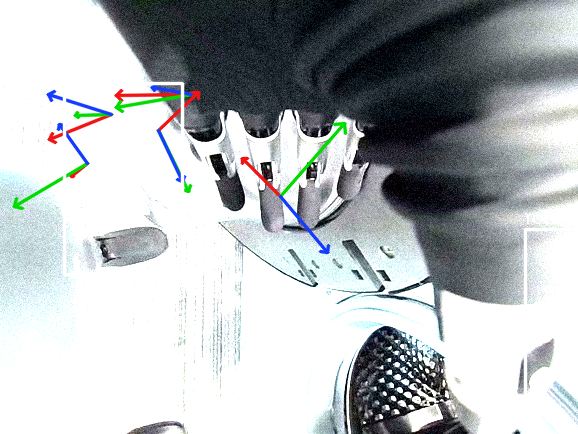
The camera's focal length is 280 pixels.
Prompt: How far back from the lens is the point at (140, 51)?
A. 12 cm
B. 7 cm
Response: B. 7 cm

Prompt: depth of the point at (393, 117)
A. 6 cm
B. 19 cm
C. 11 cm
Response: A. 6 cm

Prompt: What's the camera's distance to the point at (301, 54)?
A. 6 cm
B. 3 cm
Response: A. 6 cm

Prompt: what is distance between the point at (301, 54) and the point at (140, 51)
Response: 4 cm

